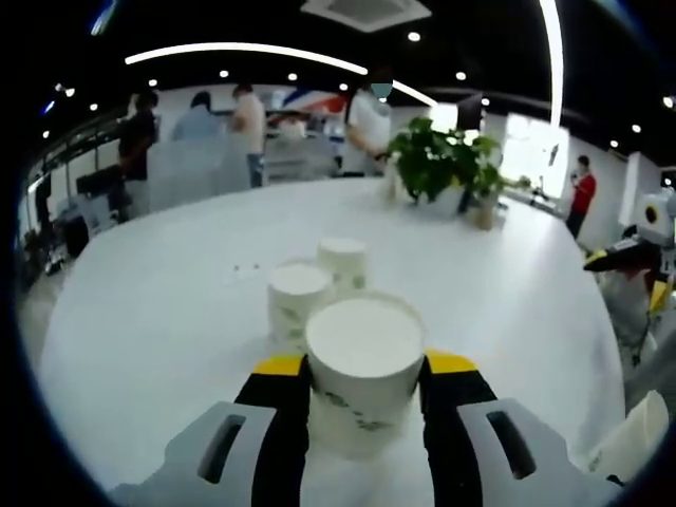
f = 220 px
Determine whether the spot at <352, 255> is located at a distance greater than 0.12 meters from the camera. (yes/no)
Yes.
closer to camera: the spot at <450, 369> or the spot at <532, 267>?
The spot at <450, 369>.
Which is closer to where the photo was taken from, the spot at <385, 74> or the spot at <528, 200>?
The spot at <385, 74>.
How long would a straight line from the spot at <352, 255> to the spot at <385, 74> be?
1.490 meters.
Next, the distance between the spot at <528, 200> and the spot at <245, 421>.
3.263 meters.
